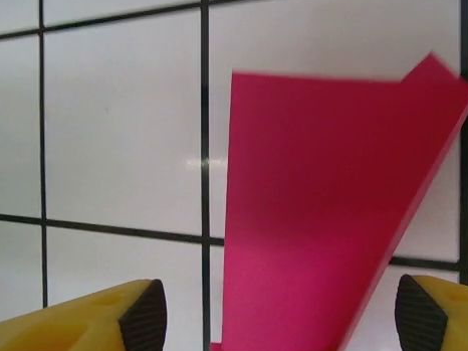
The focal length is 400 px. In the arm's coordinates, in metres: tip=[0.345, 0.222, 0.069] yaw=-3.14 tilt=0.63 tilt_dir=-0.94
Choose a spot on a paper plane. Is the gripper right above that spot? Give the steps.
Paper plane: pixel (332, 219)
Where the gripper would land: (328, 259)
Error right in the picture ≈ 0.002 m
Error up in the picture ≈ 0.013 m
Picture right, in the arm's axes = (cos(yaw), sin(yaw)) = (cos(-3.14), sin(-3.14)) = (-1.000, -0.002)
Picture up, in the arm's axes = (-sin(yaw), cos(yaw)) = (0.002, -1.000)
Move = error right × picture right + error up × picture up = 0.002 × (-1.000, -0.002) + 0.013 × (0.002, -1.000) = (-0.002, -0.013) m
New position = tip + move = (0.345, 0.222) + (-0.002, -0.013) = (0.343, 0.209) m
Length of the move = √((-0.002)² + (-0.013)²) = 0.013 m
Lined up (within 0.02 m)? 0.013 < 0.02, so yes
